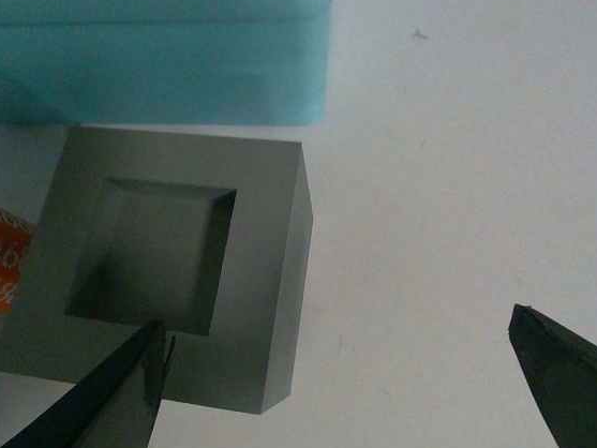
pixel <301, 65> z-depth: 19.0 cm
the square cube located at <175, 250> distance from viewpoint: 15.1 cm
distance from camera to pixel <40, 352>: 13.3 cm
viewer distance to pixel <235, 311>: 13.4 cm
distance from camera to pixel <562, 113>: 23.8 cm
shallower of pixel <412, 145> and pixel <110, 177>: Pixel <110, 177>
